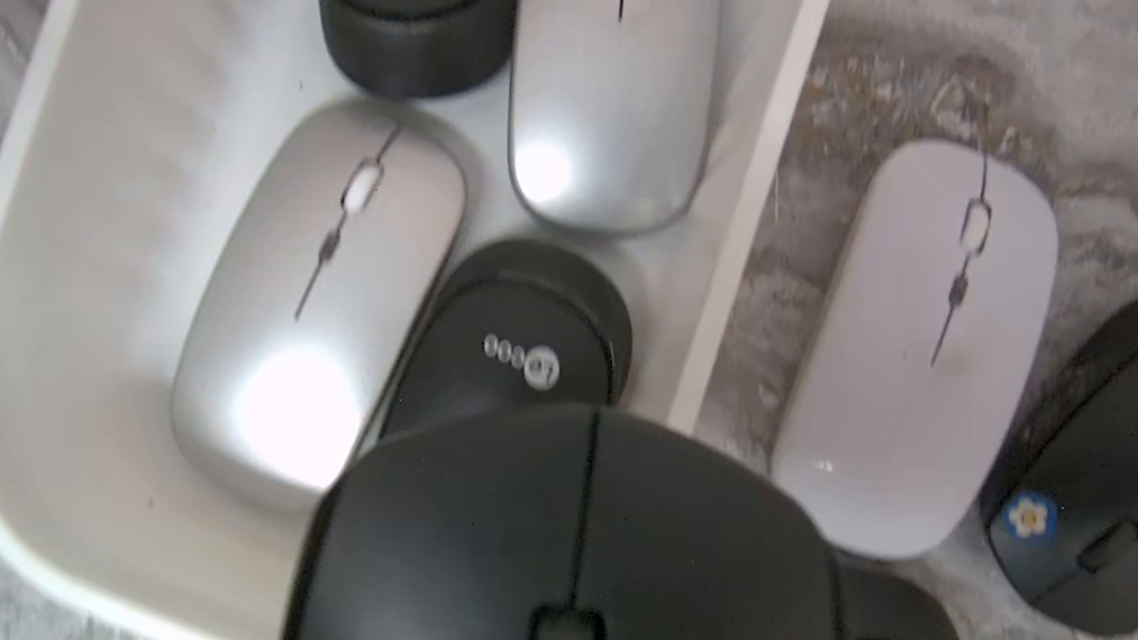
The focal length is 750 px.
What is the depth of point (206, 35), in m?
0.21
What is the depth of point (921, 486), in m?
0.21
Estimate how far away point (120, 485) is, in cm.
20.6
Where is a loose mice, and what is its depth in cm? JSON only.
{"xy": [916, 350], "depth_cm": 20.4}
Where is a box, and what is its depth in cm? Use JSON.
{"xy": [23, 218], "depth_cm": 17.0}
